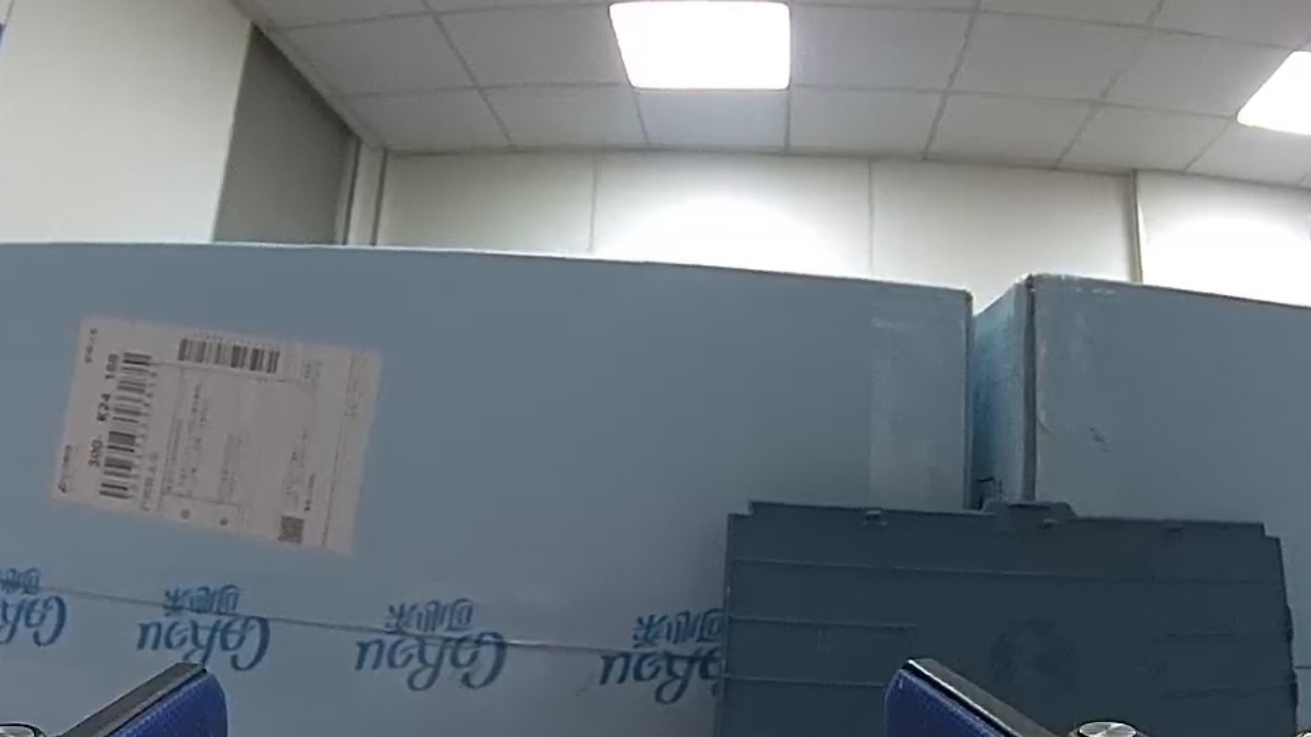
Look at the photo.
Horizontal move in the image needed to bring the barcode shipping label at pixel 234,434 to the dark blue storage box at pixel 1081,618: right.
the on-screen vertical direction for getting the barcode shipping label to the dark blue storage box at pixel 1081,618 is down
